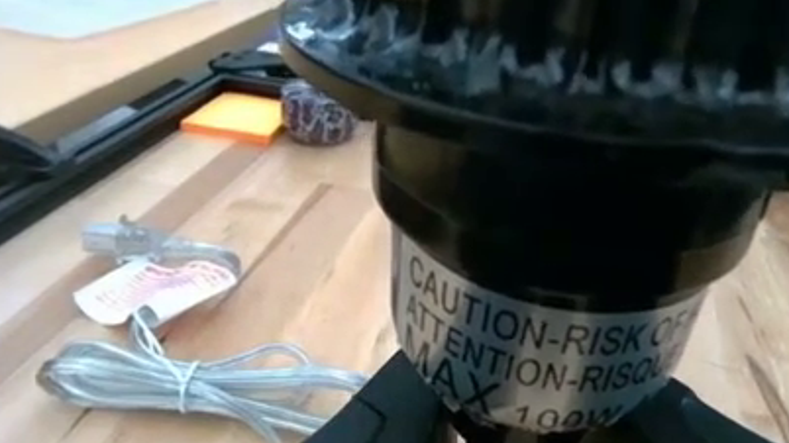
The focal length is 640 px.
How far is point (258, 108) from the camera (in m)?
0.421
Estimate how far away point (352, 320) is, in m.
0.272
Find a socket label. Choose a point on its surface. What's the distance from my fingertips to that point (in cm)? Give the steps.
Where the fingertips would meet: pixel (509, 353), depth ≈ 11.0 cm
Socket label: pixel (548, 371), depth ≈ 6.5 cm
Forward = object depth - fingertip depth = 6.5 - 11.0 = -4.5 cm
Right of the fingertips ≈ 0.0 cm
Down from the fingertips ≈ -0.6 cm
Distance = √(forward² + right² + down²) = √((-4.5)² + 0.0² + (-0.6)²) = 4.5 cm
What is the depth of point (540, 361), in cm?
6.5
